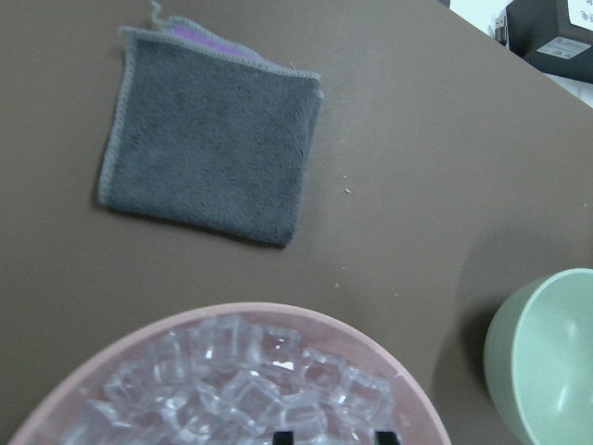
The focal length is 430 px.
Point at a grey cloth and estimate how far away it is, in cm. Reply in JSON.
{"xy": [208, 146], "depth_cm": 27.4}
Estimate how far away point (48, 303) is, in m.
0.242
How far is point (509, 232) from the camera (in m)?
0.349
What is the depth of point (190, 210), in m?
0.262
